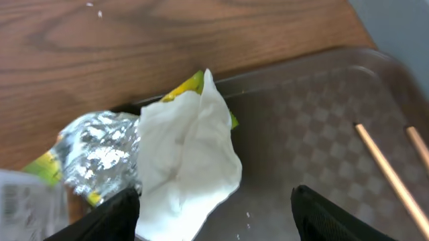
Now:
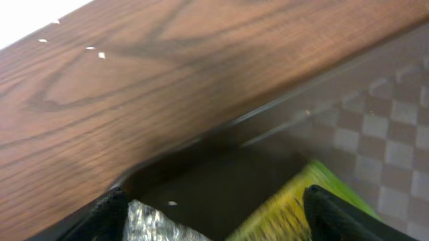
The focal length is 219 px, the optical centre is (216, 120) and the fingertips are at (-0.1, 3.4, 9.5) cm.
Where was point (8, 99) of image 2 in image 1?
[9, 30]
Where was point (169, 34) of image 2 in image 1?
[158, 12]
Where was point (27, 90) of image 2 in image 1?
[28, 26]
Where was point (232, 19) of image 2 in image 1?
[210, 14]
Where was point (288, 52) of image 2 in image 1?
[242, 49]
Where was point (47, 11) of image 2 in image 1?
out of view
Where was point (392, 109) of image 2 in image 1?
[290, 99]
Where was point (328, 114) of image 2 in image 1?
[254, 95]
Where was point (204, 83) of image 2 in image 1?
[181, 57]
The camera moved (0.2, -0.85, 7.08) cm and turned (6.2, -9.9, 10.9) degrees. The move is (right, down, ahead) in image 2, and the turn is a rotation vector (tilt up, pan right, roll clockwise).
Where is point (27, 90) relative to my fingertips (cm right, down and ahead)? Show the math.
Match in image 1: (28, 26)
Lens distortion: small
With the camera's turn undone = (28, 26) rotated by (-6.2, 9.9, -10.9) degrees = (80, 90)
Shift in x = 80 - 27 = 53 px
Pixels from centre = 80 - 216 = -136 px
Depth = (focal length × move right - pixels from centre × move ahead) / shift = (219 × 0.2 - (-136) × 7.08) / 53 = (43.8 - (-962.88)) / 53 = 1006.68 / 53 = 19.0 cm
Right of the camera ≈ -16.6 cm
Down from the camera ≈ -2.7 cm
From the fingertips = (right, down, depth) - fingertips = (-16.6, -2.7, 19.0) - (-0.1, 3.4, 9.5) = (-16.5, -6.1, 9.5) cm
Would closing now pinch that exact spot? no
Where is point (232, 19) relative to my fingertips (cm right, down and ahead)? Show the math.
Match in image 1: (210, 14)
Lens distortion: small
With the camera's turn undone = (210, 14) rotated by (-6.2, 9.9, -10.9) degrees = (230, 41)
Shift in y = 41 - 19 = 22 px
Pixels from centre = 41 - 120 = -79 px
Depth = (focal length × move down - pixels from centre × move ahead) / shift = (219 × (-0.85) - (-79) × 7.08) / 22 = (-186.15 - (-559.32)) / 22 = 373.17 / 22 = 17.0 cm
Right of the camera ≈ 1.3 cm
Down from the camera ≈ -8.0 cm
From the fingertips = (right, down, depth) - fingertips = (1.3, -8.0, 17.0) - (-0.1, 3.4, 9.5) = (1.4, -11.4, 7.5) cm
Would closing now pinch that exact spot? no
